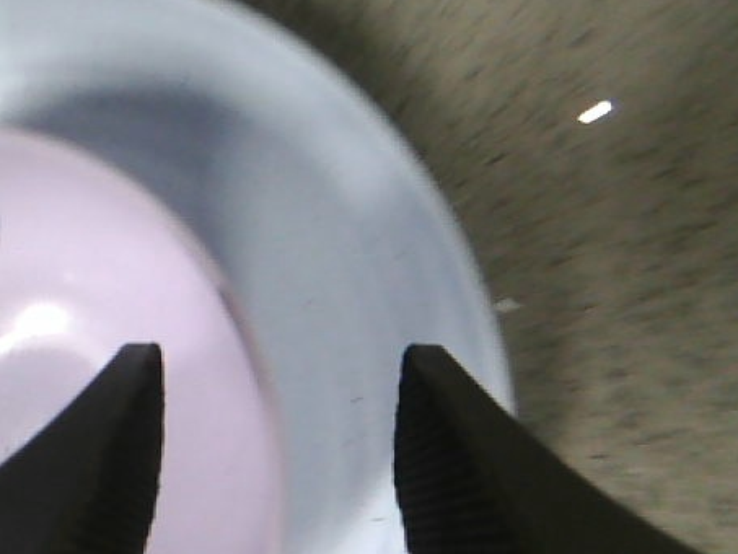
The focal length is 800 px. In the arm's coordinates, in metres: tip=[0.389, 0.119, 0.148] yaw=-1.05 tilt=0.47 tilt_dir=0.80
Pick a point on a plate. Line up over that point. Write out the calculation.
Plate: pixel (334, 196)
Where the gripper would land: (322, 353)
Offset right in the image ≈ 0.003 m
Offset up in the image ≈ 0.037 m
Image right, in the arm's axes = (cos(yaw), sin(yaw)) = (cos(-1.05), sin(-1.05)) = (0.498, -0.867)
Image up, in the arm's axes = (-sin(yaw), cos(yaw)) = (0.867, 0.498)
Move = offset right * image right + offset up * image up = 0.003 * (0.498, -0.867) + 0.037 * (0.867, 0.498) = (0.034, 0.016) m
Goal = tip + move = (0.389, 0.119) + (0.034, 0.016) = (0.423, 0.135) m
Distance to move = sqrt(0.034^2 + 0.016^2) = 0.038 m
Already lined up (within 0.02 m)? 0.038 >= 0.02, so no
